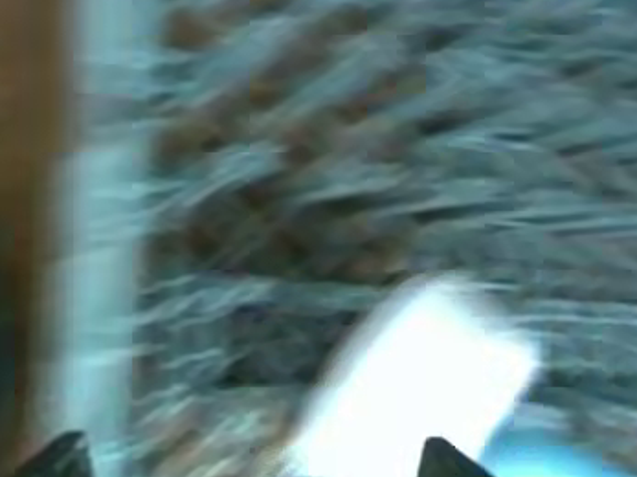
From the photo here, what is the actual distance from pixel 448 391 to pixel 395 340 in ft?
0.132

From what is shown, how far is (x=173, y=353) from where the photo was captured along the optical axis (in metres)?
0.293

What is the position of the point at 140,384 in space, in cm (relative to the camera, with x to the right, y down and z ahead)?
(-8.8, 7.2, 28.5)

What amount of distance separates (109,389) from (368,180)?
17.4 cm

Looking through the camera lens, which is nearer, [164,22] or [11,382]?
[11,382]

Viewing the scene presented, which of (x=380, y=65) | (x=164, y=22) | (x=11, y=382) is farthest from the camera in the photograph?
(x=380, y=65)

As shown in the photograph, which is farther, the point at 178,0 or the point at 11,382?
the point at 178,0

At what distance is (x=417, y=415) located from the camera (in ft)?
0.924

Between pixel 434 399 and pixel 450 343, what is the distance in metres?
0.027

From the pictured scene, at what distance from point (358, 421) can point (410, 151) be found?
152 mm

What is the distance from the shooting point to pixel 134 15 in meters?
0.296

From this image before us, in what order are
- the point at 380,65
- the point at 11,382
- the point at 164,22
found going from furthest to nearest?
1. the point at 380,65
2. the point at 164,22
3. the point at 11,382

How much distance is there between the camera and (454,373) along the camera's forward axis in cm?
28.5

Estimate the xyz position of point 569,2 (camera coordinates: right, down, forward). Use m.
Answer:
(0.148, -0.140, 0.375)

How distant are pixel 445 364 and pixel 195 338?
122mm

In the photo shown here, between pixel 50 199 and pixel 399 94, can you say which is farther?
pixel 399 94

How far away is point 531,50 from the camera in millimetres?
365

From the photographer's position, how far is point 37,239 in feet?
0.926

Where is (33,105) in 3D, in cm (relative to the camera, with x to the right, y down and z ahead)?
(-14.2, -6.7, 28.2)

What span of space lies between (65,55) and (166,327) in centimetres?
14.6

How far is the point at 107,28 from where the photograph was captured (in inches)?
11.45

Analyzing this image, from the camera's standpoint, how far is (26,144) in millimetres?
282

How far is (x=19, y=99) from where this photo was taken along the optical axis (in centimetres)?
28.1
